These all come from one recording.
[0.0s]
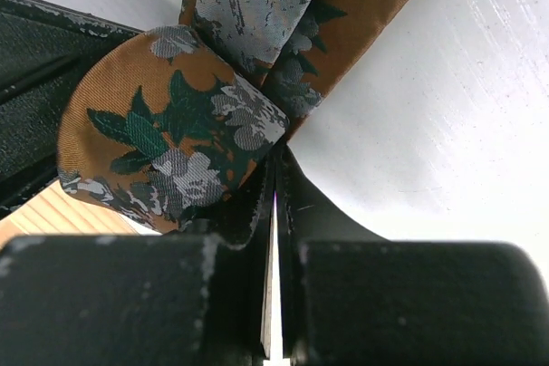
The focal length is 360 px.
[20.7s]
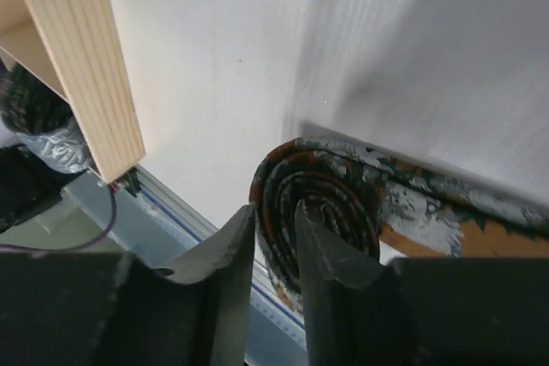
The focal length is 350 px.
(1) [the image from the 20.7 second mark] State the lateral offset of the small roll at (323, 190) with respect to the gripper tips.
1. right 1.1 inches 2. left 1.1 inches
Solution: 1
